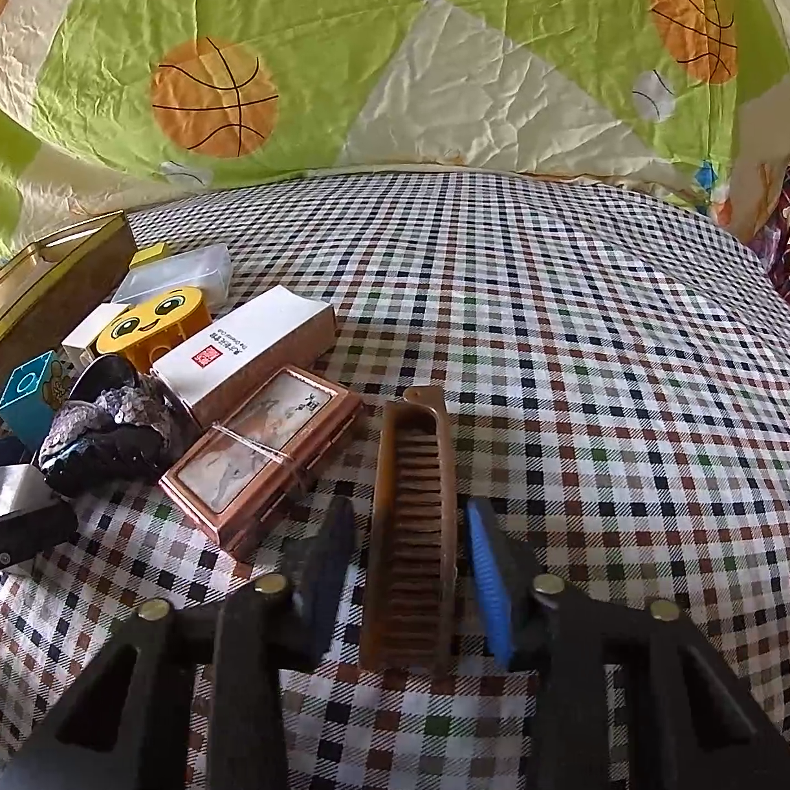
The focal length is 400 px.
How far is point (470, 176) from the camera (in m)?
0.370
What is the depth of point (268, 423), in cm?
13.5
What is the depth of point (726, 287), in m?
0.239
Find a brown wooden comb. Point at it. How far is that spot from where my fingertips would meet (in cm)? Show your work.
Where the fingertips would meet: pixel (409, 514), depth ≈ 12.9 cm
Brown wooden comb: pixel (415, 477), depth ≈ 12.2 cm
Forward = object depth − fingertip depth = 12.2 − 12.9 = -0.7 cm
Right of the fingertips ≈ 0.2 cm
Down from the fingertips ≈ -1.4 cm
Total distance = √(forward² + right² + down²) = √((-0.7)² + 0.2² + (-1.4)²) = 1.6 cm
